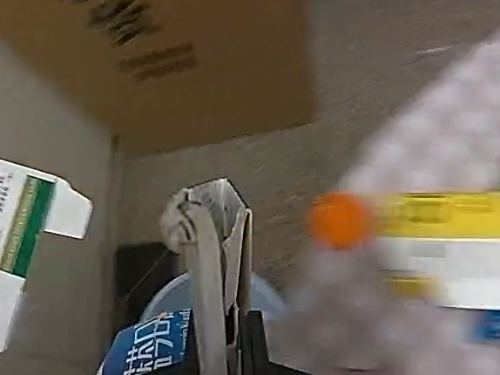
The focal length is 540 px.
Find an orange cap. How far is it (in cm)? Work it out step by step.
Location: (341, 220)
Endpoints: (341, 193), (341, 249)
Size in the image = 249 − 193 = 56 px
True size ≈ 3.0 cm
Distance = focal length × true size ÷ size in the image = 540 × 3.0 ÷ 56 = 28.9 cm
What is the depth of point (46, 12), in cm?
78.0
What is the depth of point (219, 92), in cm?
101.9
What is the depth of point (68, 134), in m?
1.04
